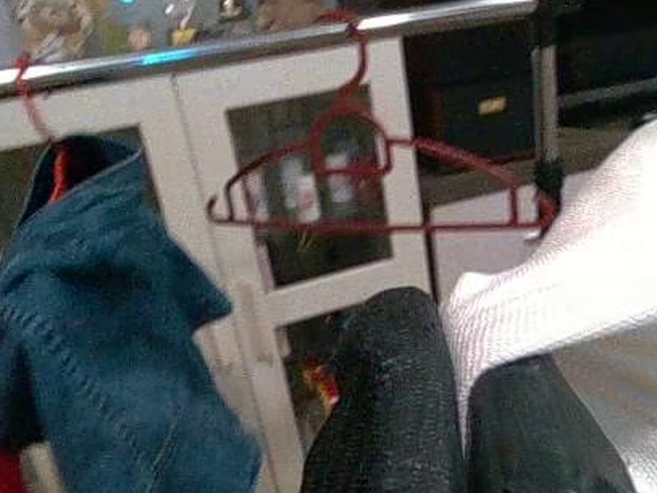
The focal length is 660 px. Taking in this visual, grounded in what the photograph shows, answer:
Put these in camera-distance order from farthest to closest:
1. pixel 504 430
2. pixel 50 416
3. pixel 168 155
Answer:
pixel 168 155
pixel 50 416
pixel 504 430

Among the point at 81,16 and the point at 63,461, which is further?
the point at 81,16

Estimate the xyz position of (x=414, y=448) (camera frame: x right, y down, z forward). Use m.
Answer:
(0.008, 0.019, 0.061)

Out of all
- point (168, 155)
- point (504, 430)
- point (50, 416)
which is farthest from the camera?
point (168, 155)

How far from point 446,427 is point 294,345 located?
1069 millimetres

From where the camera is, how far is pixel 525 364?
0.072 m

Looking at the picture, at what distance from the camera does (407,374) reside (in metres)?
0.069

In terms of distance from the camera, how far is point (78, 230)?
1.512 ft

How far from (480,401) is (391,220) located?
105.7 cm

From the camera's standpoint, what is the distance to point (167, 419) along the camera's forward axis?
0.488 m

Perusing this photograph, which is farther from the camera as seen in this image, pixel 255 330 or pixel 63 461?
pixel 255 330

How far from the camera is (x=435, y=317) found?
7.7cm

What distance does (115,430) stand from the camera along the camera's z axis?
43.2cm

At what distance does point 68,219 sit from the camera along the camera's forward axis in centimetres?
46.4

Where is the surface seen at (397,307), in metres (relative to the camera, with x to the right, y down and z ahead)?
(0.008, 0.008, 0.079)

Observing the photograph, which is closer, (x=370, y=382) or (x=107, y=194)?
(x=370, y=382)

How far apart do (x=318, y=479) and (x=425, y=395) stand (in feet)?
0.045

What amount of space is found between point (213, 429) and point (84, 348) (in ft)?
0.486

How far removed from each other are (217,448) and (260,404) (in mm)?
591

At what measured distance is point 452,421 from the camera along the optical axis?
66mm

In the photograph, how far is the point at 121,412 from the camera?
0.443 m

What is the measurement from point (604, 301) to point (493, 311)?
0.014 metres

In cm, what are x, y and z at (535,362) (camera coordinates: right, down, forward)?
(2.3, 1.3, 7.2)
